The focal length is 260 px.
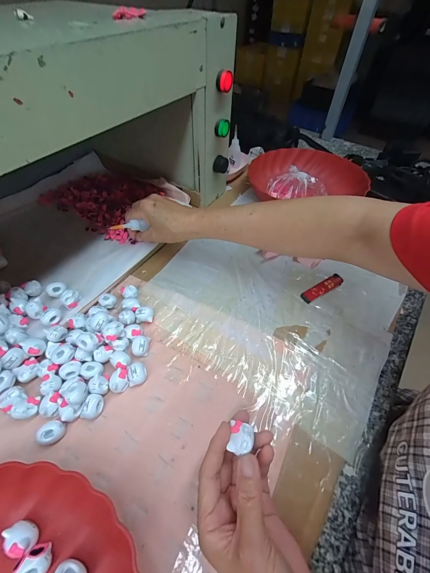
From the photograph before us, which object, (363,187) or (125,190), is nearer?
(125,190)

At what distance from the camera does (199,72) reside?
14.50 inches

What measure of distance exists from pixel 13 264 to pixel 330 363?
51.1 cm

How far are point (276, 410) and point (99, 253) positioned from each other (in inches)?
14.26

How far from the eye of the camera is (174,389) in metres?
0.317

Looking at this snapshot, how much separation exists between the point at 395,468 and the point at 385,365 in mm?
158

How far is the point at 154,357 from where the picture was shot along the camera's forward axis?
1.120ft

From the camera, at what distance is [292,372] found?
1.089 feet

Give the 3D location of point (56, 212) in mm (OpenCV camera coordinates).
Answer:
(-310, -144, 512)

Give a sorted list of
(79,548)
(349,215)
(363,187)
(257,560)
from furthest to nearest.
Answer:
(363,187)
(349,215)
(79,548)
(257,560)

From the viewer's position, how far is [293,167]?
1.743 feet

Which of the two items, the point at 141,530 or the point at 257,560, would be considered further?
the point at 141,530

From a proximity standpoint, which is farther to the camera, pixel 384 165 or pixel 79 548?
pixel 384 165

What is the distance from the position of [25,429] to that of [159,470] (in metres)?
0.156

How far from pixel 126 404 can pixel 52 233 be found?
1.165 feet

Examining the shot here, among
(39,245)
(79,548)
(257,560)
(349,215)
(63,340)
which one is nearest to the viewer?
(257,560)

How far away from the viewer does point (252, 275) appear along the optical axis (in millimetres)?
433

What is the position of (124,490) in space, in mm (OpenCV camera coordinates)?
(-89, 199, 255)

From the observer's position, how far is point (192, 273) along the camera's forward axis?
440 mm

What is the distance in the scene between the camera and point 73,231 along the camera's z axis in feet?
1.581

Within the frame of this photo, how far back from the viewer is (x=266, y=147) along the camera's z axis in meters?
0.742

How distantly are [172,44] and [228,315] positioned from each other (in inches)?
13.73

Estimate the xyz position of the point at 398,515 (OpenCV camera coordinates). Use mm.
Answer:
(141, 177, 202)
